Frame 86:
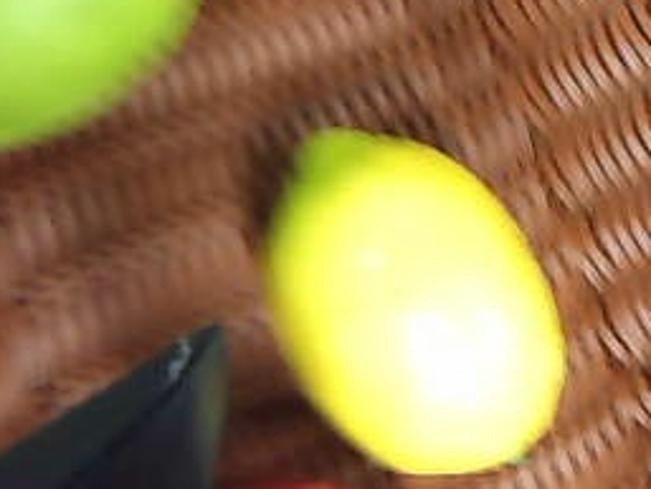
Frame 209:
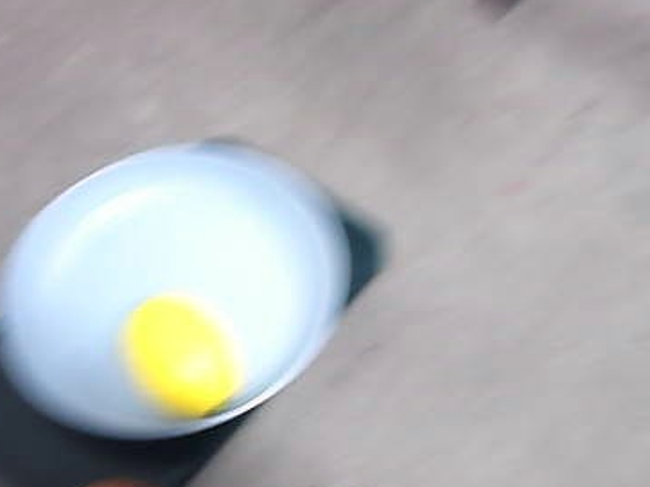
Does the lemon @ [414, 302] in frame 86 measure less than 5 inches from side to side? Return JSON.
{"answer": true}

